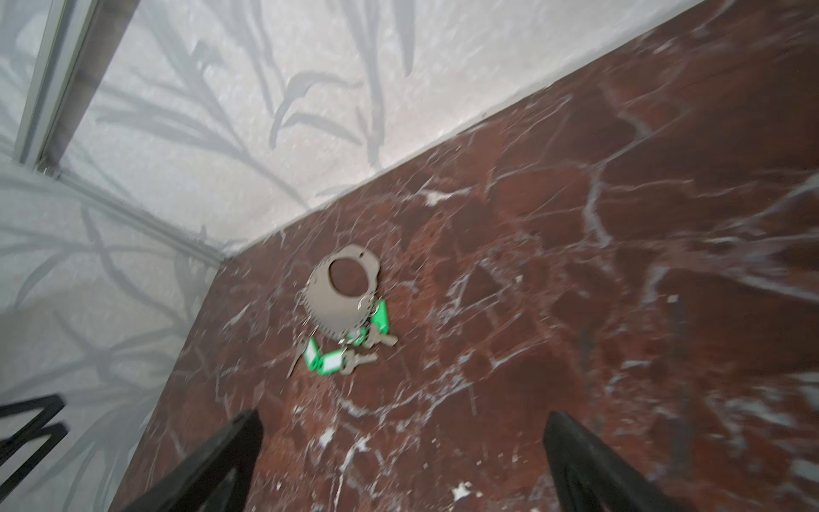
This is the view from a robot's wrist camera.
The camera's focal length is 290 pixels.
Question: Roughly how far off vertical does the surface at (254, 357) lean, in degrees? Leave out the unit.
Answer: 90

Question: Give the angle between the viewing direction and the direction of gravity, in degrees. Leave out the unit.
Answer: 48

